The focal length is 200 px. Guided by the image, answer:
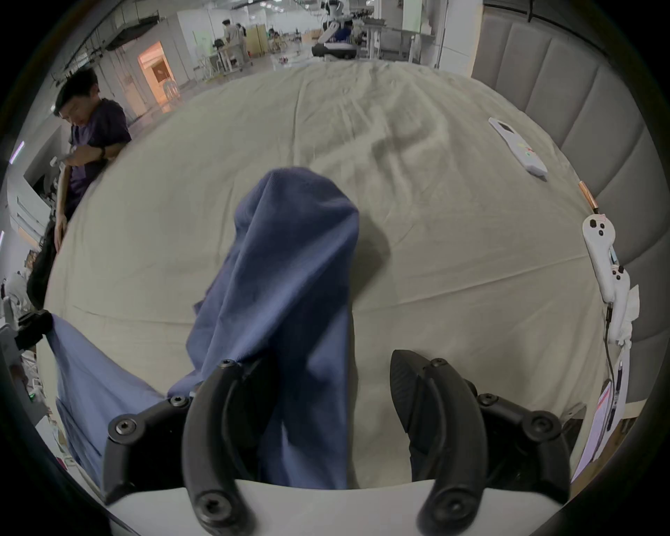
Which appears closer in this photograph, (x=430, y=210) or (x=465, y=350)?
(x=465, y=350)

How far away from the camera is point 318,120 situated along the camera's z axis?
0.175 meters

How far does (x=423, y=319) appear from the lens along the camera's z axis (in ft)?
0.367

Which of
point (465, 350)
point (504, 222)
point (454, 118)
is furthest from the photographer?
point (454, 118)

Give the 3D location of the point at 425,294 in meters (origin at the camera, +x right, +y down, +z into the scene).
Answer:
(0.057, 0.016, 0.116)

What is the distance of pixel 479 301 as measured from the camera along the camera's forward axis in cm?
11.0

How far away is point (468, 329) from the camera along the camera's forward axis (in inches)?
4.13

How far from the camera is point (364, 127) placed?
0.169 m

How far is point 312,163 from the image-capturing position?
15.5 cm

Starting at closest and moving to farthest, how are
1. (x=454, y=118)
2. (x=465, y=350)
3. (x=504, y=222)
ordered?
(x=465, y=350), (x=504, y=222), (x=454, y=118)

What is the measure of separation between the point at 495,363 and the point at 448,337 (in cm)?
4.6

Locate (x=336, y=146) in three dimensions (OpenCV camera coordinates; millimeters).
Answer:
(1, -111, 158)

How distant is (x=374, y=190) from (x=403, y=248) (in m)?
0.050

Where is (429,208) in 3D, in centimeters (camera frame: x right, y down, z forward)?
(7.0, -4.5, 13.3)

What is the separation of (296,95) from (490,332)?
13.48 inches

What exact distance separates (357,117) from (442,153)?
0.327ft

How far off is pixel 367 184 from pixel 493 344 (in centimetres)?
14.8

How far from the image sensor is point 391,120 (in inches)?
6.86

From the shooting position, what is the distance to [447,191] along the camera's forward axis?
0.139 meters

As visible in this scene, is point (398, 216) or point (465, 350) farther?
point (398, 216)

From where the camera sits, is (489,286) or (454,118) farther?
(454,118)

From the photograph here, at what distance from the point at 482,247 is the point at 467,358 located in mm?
81

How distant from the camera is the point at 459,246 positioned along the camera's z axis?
123 mm
